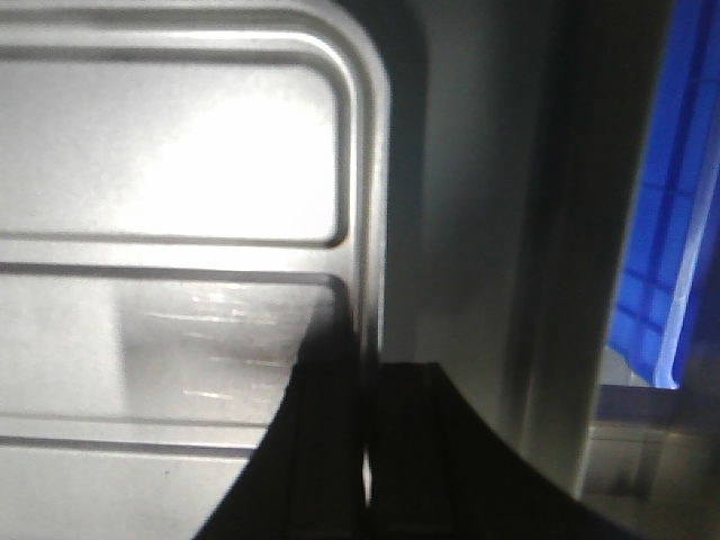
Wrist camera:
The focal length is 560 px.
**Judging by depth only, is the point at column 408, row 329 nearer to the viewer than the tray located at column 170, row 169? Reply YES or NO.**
NO

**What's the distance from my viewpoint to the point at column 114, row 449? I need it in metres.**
0.142

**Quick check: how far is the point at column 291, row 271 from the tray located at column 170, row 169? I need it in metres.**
0.034

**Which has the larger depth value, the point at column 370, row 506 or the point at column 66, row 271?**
point at column 66, row 271

